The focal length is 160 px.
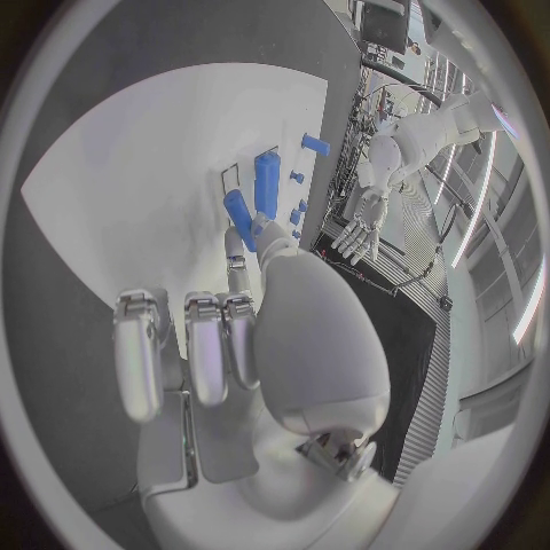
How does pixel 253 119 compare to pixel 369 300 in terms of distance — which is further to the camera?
pixel 369 300

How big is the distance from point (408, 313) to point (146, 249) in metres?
1.519

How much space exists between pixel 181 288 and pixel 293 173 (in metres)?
0.202

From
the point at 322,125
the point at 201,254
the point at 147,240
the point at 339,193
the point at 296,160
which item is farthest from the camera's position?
the point at 339,193

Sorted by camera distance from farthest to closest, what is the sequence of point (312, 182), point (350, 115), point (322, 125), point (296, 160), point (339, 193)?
point (339, 193), point (350, 115), point (312, 182), point (322, 125), point (296, 160)

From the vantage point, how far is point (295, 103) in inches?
6.04

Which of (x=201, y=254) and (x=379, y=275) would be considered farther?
(x=379, y=275)

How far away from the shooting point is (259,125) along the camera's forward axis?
0.421ft

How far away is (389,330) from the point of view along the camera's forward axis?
3.188 feet

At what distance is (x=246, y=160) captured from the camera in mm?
139

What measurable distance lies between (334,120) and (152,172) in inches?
17.43

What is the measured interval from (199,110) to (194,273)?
0.378 feet

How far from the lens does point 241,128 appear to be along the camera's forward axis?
0.373 ft

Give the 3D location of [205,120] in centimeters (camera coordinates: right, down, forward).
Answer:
(-4.6, -8.9, 8.5)

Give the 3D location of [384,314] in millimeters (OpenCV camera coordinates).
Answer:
(893, 250, 1002)

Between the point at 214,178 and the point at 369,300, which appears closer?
the point at 214,178

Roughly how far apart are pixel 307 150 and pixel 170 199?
24.7cm

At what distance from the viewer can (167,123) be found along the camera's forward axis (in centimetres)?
6.5

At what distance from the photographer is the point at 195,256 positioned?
136mm

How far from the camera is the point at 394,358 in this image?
0.921m

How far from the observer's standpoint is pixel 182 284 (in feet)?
0.442

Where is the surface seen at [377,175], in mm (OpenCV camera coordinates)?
(256, -189, 288)
